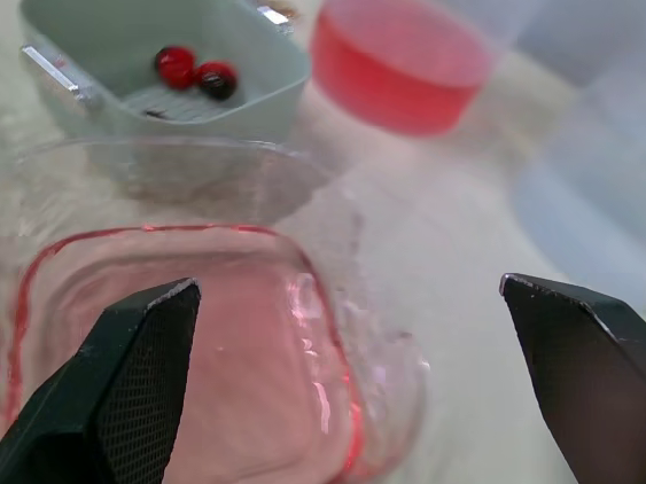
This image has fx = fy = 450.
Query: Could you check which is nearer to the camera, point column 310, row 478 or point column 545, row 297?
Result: point column 545, row 297
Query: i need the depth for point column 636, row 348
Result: 0.065 meters
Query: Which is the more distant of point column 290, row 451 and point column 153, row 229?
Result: point column 153, row 229
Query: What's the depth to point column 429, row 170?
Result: 0.365 meters
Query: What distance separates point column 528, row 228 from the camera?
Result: 0.347 meters
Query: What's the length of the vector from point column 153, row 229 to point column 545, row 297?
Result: 0.208 meters
